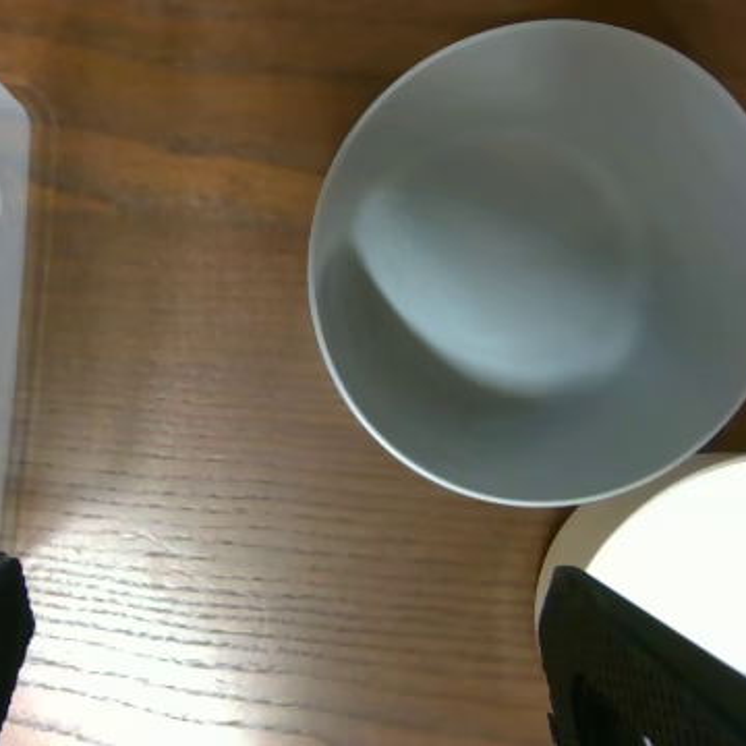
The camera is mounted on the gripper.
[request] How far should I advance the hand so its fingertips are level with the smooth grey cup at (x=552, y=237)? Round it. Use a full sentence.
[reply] Counting only the direction the gripper points, the smooth grey cup at (x=552, y=237) is ahead of the jaw tips by 14 cm.
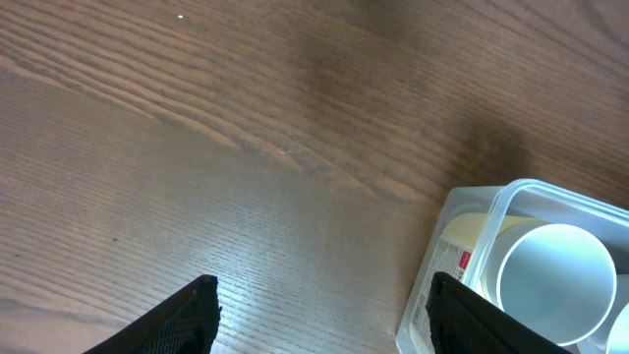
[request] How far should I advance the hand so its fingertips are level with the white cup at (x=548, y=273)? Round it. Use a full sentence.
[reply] Counting only the direction the gripper points, the white cup at (x=548, y=273) is ahead of the jaw tips by 11 cm.
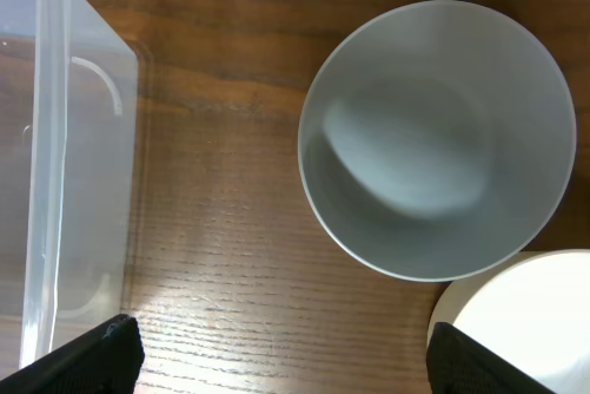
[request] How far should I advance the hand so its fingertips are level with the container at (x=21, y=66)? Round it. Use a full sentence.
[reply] Counting only the direction the gripper points, the container at (x=21, y=66) is ahead of the jaw tips by 15 cm.
